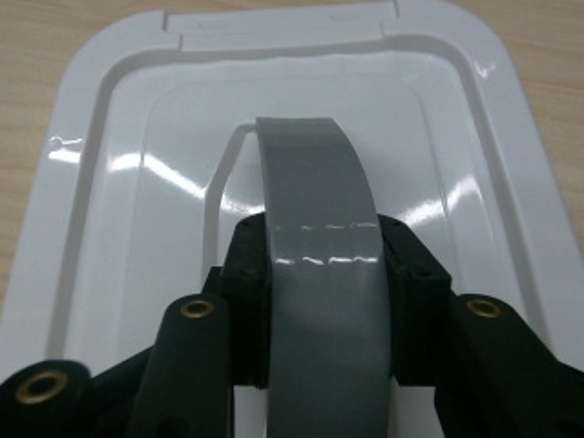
### Is the surface at [174, 329] or the surface at [305, 130] the nearer one? Answer in JSON.
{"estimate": "surface at [174, 329]"}

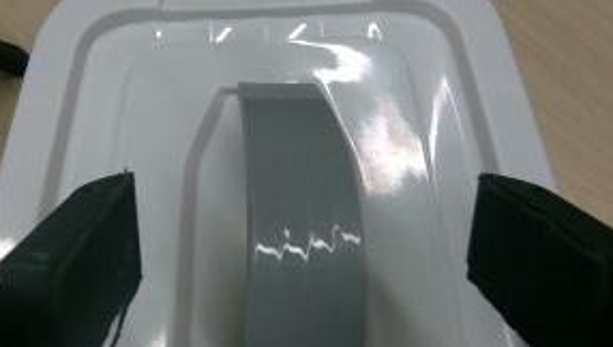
### Is the surface at [558, 11] or the surface at [123, 56] the nearer one? Answer in JSON.
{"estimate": "surface at [123, 56]"}

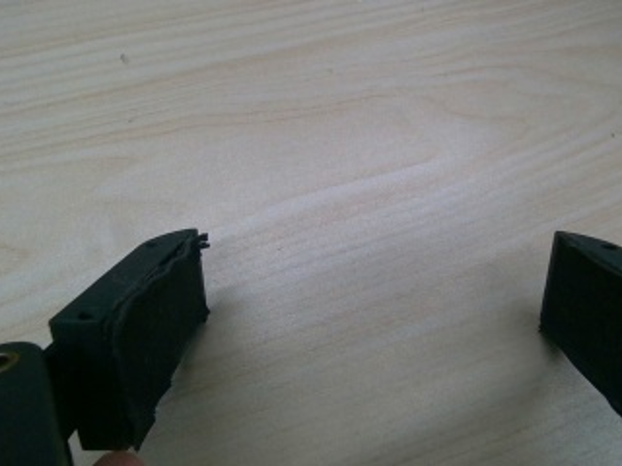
### Is the surface at [512, 22] or the surface at [405, 226] the nearer one? Answer in JSON.
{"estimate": "surface at [405, 226]"}

